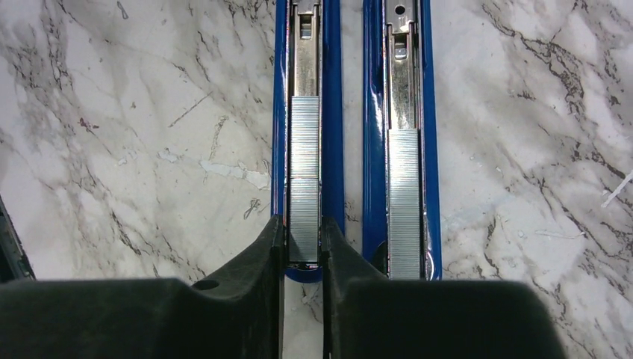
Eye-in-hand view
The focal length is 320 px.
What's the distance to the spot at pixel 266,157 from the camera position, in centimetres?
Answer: Maybe 17.2 cm.
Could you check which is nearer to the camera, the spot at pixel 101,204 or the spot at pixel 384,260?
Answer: The spot at pixel 384,260 is nearer the lens.
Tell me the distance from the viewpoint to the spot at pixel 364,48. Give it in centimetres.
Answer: About 16.1 cm.
